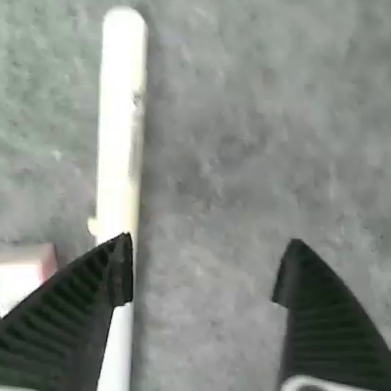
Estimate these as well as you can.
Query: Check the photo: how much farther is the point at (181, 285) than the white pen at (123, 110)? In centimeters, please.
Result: 2.6 cm
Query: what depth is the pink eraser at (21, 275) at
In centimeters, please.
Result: 13.1 cm
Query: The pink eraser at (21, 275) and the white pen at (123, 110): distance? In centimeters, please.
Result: 5.7 cm
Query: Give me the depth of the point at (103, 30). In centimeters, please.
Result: 12.5 cm
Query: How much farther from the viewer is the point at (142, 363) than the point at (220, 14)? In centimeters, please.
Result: 3.4 cm
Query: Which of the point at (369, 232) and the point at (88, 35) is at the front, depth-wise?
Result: the point at (88, 35)
